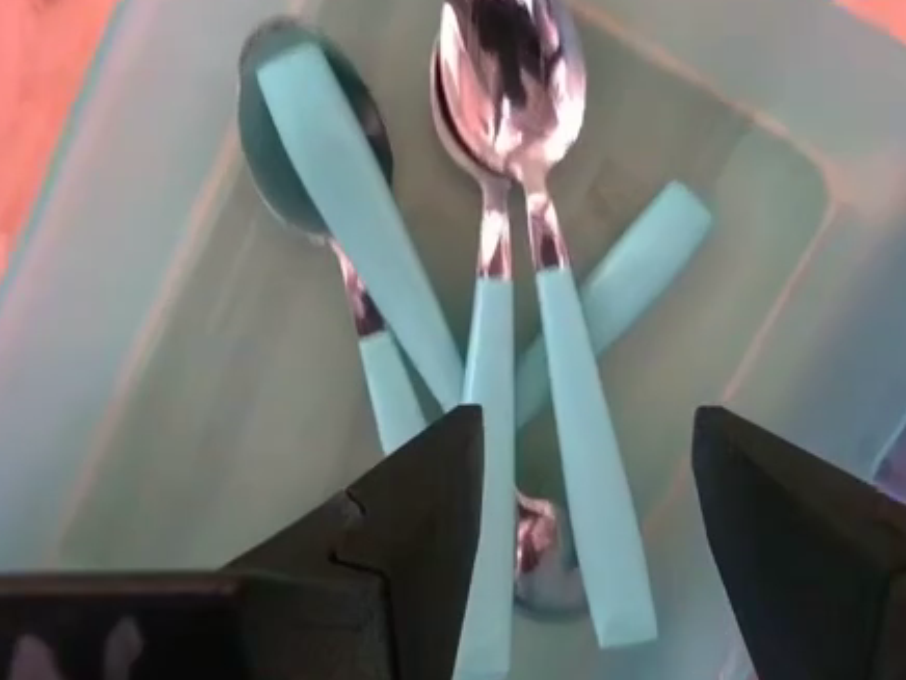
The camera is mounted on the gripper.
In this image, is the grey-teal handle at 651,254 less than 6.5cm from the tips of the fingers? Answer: no
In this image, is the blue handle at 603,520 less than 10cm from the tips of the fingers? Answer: yes
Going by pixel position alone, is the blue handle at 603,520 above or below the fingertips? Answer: below
